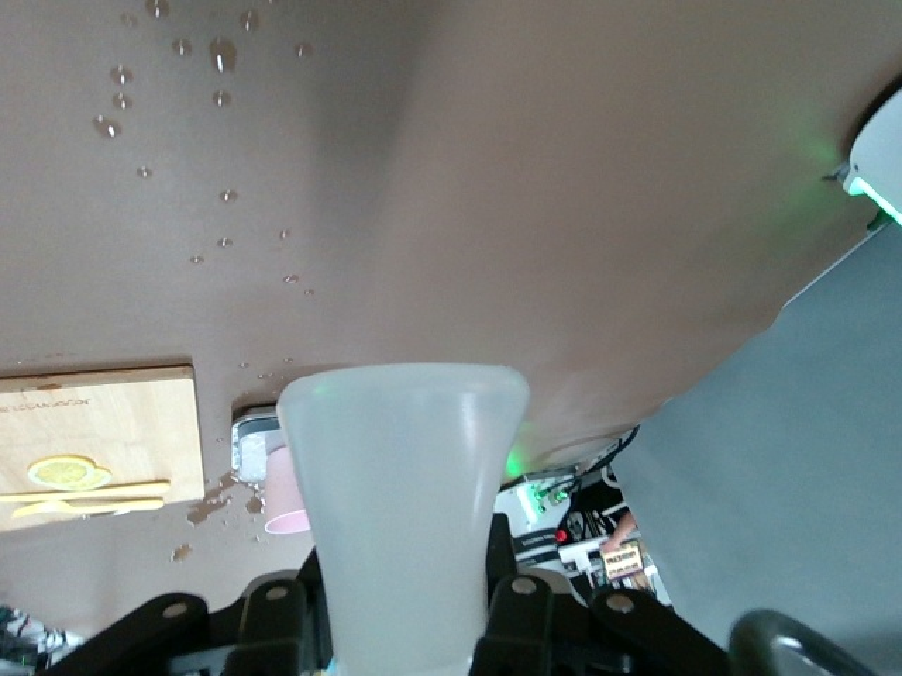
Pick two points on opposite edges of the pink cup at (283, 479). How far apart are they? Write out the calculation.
Actual size ≈ 9.7 cm
Edge pixels: (281, 447), (288, 532)
Apparent size = √((288 − 281)² + (532 − 447)²) = 85 px
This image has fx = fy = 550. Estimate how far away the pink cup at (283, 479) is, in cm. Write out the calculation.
Depth = focal length × actual size ÷ apparent size = 550 × 9.7 ÷ 85 = 62.8 cm
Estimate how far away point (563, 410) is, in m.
0.94
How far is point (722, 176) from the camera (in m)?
0.51
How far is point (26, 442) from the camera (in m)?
0.52
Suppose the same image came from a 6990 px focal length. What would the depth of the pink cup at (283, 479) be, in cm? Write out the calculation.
Depth = focal length × actual size ÷ apparent size = 6990 × 9.7 ÷ 85 = 797.7 cm
